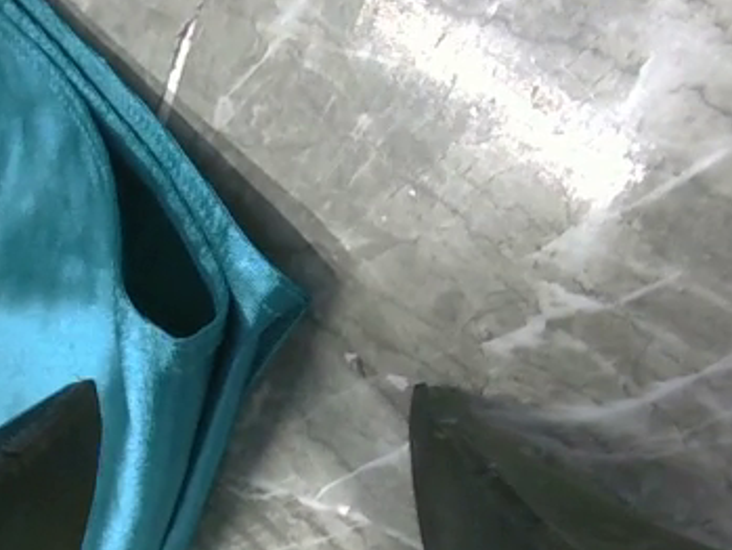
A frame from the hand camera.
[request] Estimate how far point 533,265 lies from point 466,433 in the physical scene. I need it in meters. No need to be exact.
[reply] 0.03 m
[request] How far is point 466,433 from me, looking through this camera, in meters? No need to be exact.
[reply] 0.12 m
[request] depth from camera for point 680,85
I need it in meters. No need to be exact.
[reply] 0.11 m
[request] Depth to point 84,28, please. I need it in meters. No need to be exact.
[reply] 0.19 m
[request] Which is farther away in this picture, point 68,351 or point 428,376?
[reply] Point 68,351
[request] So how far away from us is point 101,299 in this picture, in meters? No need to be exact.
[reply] 0.21 m
